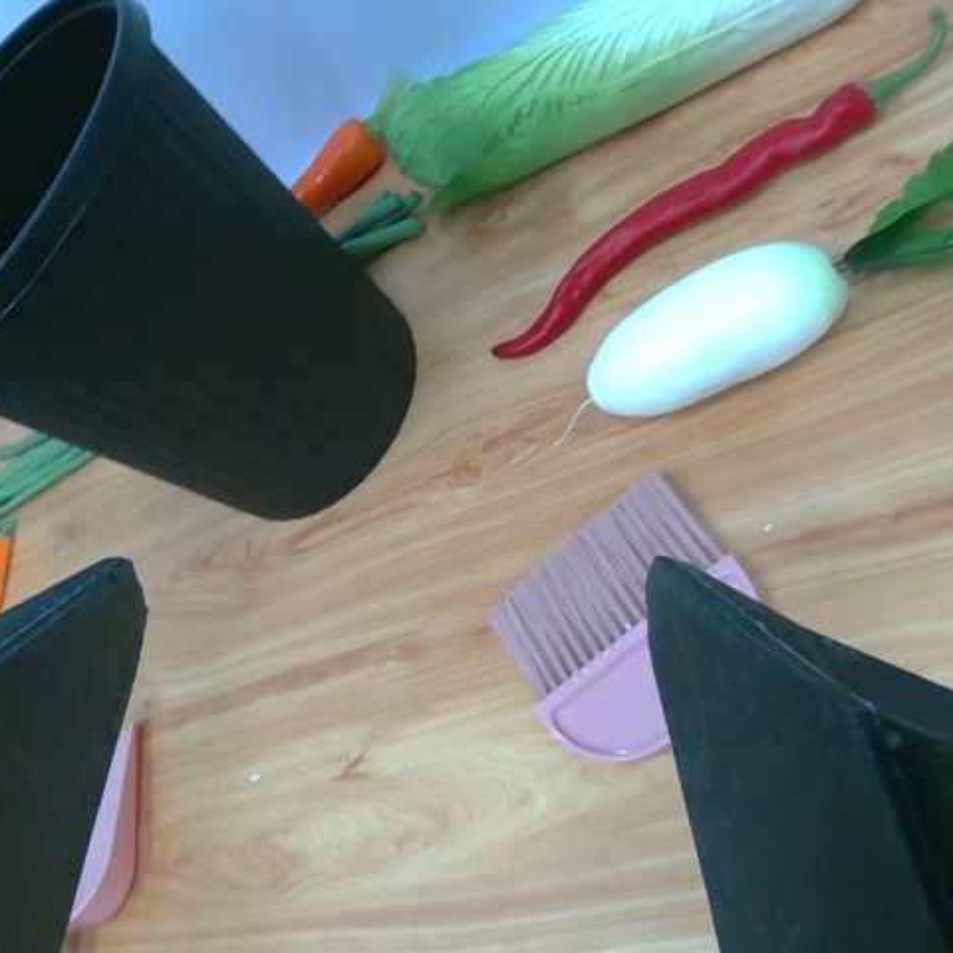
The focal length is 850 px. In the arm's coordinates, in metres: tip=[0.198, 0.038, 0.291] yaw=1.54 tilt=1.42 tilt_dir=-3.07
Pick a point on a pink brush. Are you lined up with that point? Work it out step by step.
Pink brush: pixel (568, 620)
Where the gripper would land if it went straight down: (774, 787)
Error right in the image ≈ -0.084 m
Error up in the image ≈ 0.089 m
Image right, in the arm's axes = (cos(yaw), sin(yaw)) = (cos(1.54), sin(1.54)) = (0.031, 1.000)
Image up, in the arm's axes = (-sin(yaw), cos(yaw)) = (-1.000, 0.031)
Move = error right × image right + error up × image up = -0.084 × (0.031, 1.000) + 0.089 × (-1.000, 0.031) = (-0.092, -0.081) m
Goal = tip + move = (0.198, 0.038) + (-0.092, -0.081) = (0.106, -0.043) m
Length of the move = √((-0.092)² + (-0.081)²) = 0.123 m
Lined up (within 0.02 m)? 0.123 ≥ 0.02, so no
